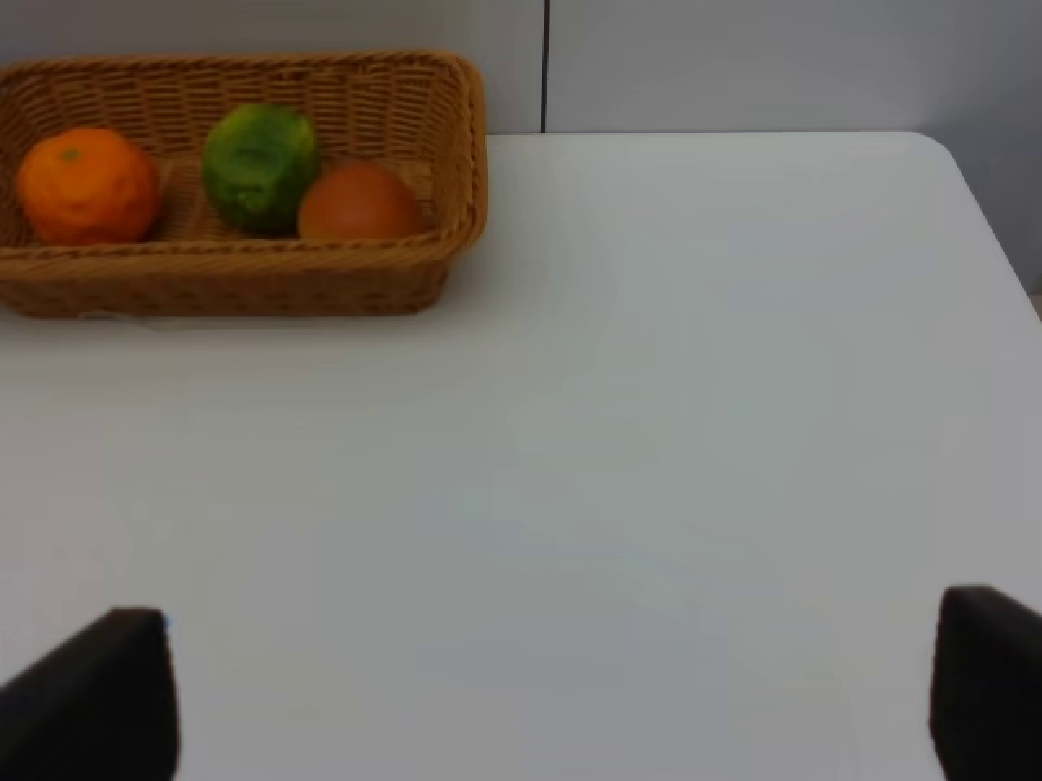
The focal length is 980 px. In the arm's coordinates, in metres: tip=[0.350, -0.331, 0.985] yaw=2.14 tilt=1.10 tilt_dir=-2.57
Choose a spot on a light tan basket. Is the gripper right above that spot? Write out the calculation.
Light tan basket: pixel (246, 282)
Where the gripper would land: below the picture
Offset right in the picture ≈ -0.149 m
Offset up in the picture ≈ 0.330 m
Picture right, in the arm's axes = (cos(yaw), sin(yaw)) = (cos(2.14), sin(2.14)) = (-0.539, 0.842)
Picture up, in the arm's axes = (-sin(yaw), cos(yaw)) = (-0.842, -0.539)
Move = offset right * picture right + offset up * picture up = -0.149 * (-0.539, 0.842) + 0.330 * (-0.842, -0.539) = (-0.198, -0.303) m
Goal = tip + move = (0.350, -0.331) + (-0.198, -0.303) = (0.152, -0.634) m
Length of the move = sqrt((-0.198)^2 + (-0.303)^2) = 0.362 m
Lined up (within 0.02 m)? 0.362 >= 0.02, so no
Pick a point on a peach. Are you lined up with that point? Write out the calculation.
Peach: pixel (360, 202)
Where the gripper would land: below the picture
Offset right in the picture ≈ -0.090 m
Offset up in the picture ≈ 0.373 m
Picture right, in the arm's axes = (cos(yaw), sin(yaw)) = (cos(2.14), sin(2.14)) = (-0.539, 0.842)
Picture up, in the arm's axes = (-sin(yaw), cos(yaw)) = (-0.842, -0.539)
Move = offset right * picture right + offset up * picture up = -0.090 * (-0.539, 0.842) + 0.373 * (-0.842, -0.539) = (-0.266, -0.277) m
Goal = tip + move = (0.350, -0.331) + (-0.266, -0.277) = (0.084, -0.608) m
Length of the move = sqrt((-0.266)^2 + (-0.277)^2) = 0.384 m
Lined up (within 0.02 m)? 0.384 >= 0.02, so no
